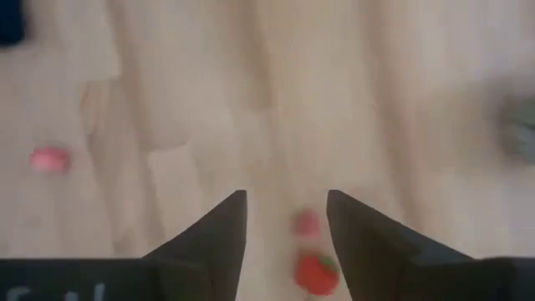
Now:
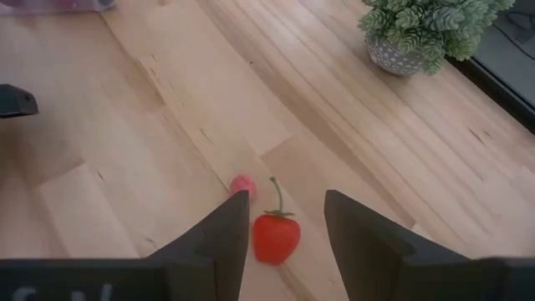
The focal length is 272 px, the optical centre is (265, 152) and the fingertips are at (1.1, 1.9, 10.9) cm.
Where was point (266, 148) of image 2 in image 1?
[347, 189]
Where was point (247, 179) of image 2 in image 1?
[317, 218]
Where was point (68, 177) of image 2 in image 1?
[170, 152]
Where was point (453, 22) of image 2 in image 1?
out of view
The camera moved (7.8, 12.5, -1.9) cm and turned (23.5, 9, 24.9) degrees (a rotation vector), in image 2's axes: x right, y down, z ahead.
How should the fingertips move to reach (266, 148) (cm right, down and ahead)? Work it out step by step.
In image 1: (347, 189)
Lens distortion: small
Corrected for the turn = (347, 189) rotated by (-23.5, -9, -24.9) degrees = (344, 274)
Shift in y = 274 - 148 = 126 px
Pixels from centre = 274 - 152 = 122 px
Depth = (focal length · move down - pixels from centre · move ahead) / shift = (272 · 12.5 - 122 · (-1.9)) / 126 = (3400 - (-231.8)) / 126 = 3631.8 / 126 = 28.8 cm
Right of the camera = (x - centre x) · depth / focal length = (266 - 265) · 28.8 / 272 = 0.1 cm
Down from the camera = (y - centre y) · depth / focal length = (148 - 152) · 28.8 / 272 = -0.4 cm
From the fingertips = (right, down, depth) - fingertips = (0.1, -0.4, 28.8) - (1.1, 1.9, 10.9) = (-1.0, -2.3, 17.9) cm
Between the fingers? no
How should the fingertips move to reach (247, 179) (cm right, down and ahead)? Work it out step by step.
In image 1: (317, 218)
Lens distortion: small
Corrected for the turn = (317, 218) rotated by (-23.5, -9, -24.9) degrees = (333, 324)
Shift in y = 324 - 179 = 145 px
Pixels from centre = 324 - 152 = 172 px
Depth = (focal length · move down - pixels from centre · move ahead) / shift = (272 · 12.5 - 172 · (-1.9)) / 145 = (3400 - (-326.8)) / 145 = 3726.8 / 145 = 25.7 cm
Right of the camera = (x - centre x) · depth / focal length = (247 - 265) · 25.7 / 272 = -1.7 cm
Down from the camera = (y - centre y) · depth / focal length = (179 - 152) · 25.7 / 272 = 2.6 cm
From the fingertips = (right, down, depth) - fingertips = (-1.7, 2.6, 25.7) - (1.1, 1.9, 10.9) = (-2.8, 0.7, 14.8) cm
Between the fingers? no
